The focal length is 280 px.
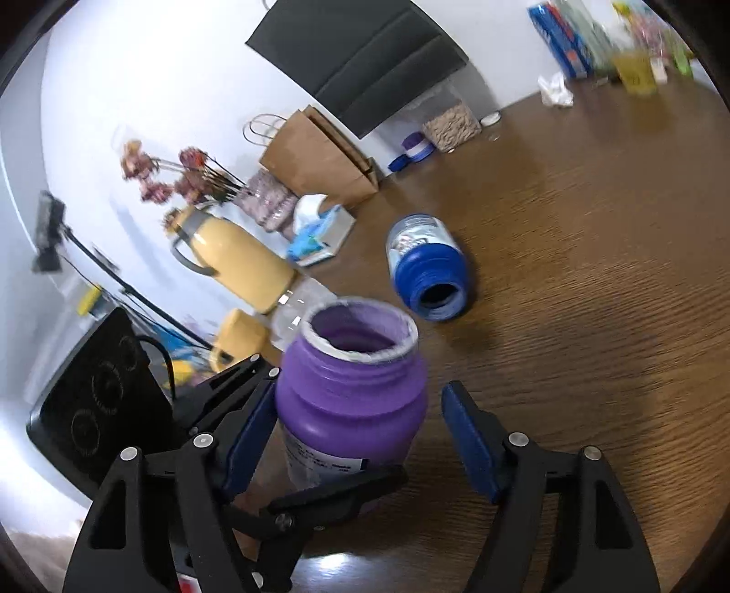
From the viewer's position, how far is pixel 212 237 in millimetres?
536

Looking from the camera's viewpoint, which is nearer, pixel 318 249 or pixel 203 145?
pixel 318 249

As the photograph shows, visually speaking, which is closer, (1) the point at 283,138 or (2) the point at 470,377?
(2) the point at 470,377

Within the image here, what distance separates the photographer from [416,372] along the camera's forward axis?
0.103 m

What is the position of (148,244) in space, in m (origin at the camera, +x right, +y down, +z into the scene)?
(-1.109, -0.335, 1.132)

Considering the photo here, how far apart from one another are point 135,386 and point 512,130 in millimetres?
527

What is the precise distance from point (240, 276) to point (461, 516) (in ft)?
1.929

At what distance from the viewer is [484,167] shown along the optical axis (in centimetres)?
32.7

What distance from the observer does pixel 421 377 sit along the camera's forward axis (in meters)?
0.104

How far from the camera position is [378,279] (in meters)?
0.355

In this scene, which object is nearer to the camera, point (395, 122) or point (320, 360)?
point (320, 360)

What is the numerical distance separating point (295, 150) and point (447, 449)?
640 millimetres

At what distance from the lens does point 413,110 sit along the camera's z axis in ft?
1.565

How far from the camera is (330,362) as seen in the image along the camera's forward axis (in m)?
0.088

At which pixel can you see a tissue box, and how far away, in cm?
[320, 233], 50.5 cm

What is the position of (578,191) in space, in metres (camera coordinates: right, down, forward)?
(0.202, -0.109, 0.185)

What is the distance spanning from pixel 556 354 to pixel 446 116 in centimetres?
44.3

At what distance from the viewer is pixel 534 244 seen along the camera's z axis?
20.1cm
